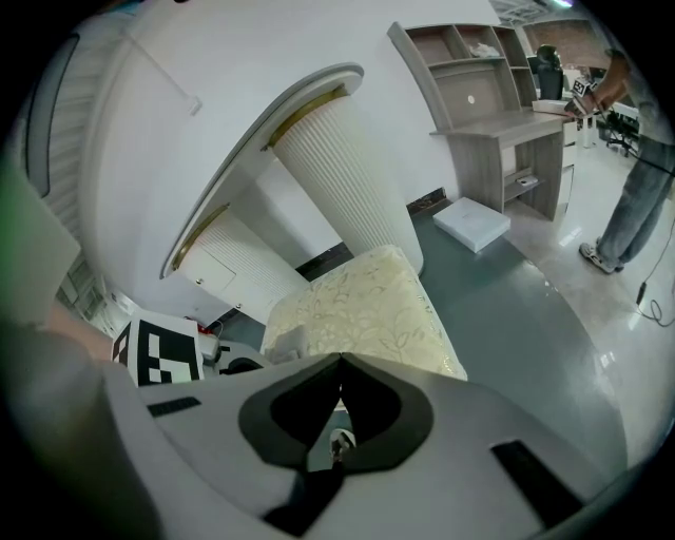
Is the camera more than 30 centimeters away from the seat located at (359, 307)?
no

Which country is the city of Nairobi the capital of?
Kenya

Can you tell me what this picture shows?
It is a fisheye view from a gripper in a bright room, facing a cushioned seat with a pale floral cover, a white vanity-like table with ribbed pedestals, and a desk with shelves, with a person standing at the right.

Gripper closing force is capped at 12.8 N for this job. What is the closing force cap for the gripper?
12.8 N

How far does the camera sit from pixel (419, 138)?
That's 66.1 centimeters.

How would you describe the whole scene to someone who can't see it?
A dark-jawed gripper sits at the bottom of a round, wide-angle view of a white-walled room. Ahead are a padded seat with a cream floral cover and a white table with ribbed, gold-trimmed pedestals, with a grey wooden desk and shelves beyond. A person stands on the right side, and a black and white patterned marker is at the lower left.

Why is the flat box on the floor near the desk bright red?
It isn't red; it's white.

